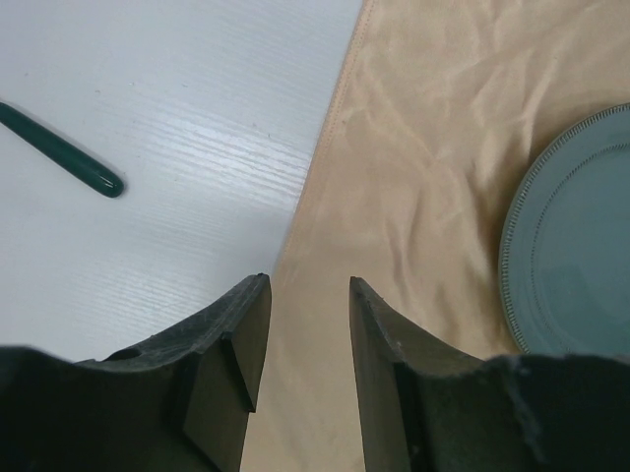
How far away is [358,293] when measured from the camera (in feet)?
0.394

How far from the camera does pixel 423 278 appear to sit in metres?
0.272

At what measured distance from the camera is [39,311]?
238 millimetres

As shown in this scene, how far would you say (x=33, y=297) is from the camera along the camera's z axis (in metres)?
0.237

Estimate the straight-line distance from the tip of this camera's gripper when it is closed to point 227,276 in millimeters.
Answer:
118

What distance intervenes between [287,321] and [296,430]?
0.259 ft

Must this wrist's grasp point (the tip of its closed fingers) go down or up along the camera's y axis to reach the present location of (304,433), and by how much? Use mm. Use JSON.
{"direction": "down", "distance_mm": 120}

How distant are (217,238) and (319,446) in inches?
6.44

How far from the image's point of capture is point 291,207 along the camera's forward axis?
25.5 centimetres

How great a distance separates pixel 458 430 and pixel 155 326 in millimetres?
245

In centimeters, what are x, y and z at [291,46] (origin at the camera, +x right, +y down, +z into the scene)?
(-1.8, -12.5, 24.8)

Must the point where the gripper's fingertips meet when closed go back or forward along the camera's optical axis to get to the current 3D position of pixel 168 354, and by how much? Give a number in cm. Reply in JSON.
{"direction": "back", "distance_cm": 7.8}

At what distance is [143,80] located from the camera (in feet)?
0.777

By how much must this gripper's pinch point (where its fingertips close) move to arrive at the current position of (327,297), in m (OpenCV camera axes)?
(0.010, 0.023, 0.114)

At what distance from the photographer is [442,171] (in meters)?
0.268

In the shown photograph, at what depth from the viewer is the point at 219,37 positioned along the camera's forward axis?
0.241m

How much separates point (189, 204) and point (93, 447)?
215mm

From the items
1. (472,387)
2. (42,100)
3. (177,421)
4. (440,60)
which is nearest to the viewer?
(472,387)

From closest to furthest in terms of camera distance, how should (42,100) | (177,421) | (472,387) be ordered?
(472,387) < (177,421) < (42,100)

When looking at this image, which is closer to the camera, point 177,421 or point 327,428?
point 177,421

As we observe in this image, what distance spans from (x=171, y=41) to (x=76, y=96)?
0.220ft

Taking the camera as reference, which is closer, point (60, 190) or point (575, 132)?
point (60, 190)

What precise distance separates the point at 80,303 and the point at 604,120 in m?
0.373

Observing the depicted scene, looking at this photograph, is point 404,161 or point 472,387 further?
point 404,161

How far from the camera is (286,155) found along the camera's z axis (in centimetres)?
25.2

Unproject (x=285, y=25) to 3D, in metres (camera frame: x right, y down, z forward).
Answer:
(-0.021, -0.138, 0.246)

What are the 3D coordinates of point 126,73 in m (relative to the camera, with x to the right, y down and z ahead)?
(-0.119, -0.103, 0.235)
